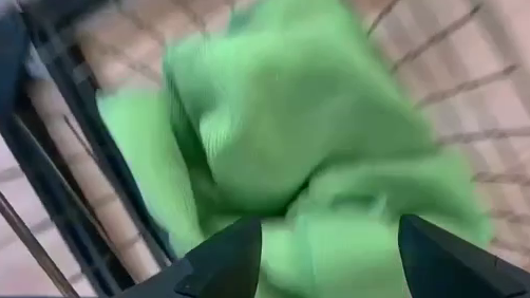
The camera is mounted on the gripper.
[INFO] in-plane offset from the gripper's centerline to the green towel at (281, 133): 0.8 inches to the left, then 0.6 inches up
[INFO] the green towel forward separation from the gripper tips along the gripper's pointing direction: 2.7 inches
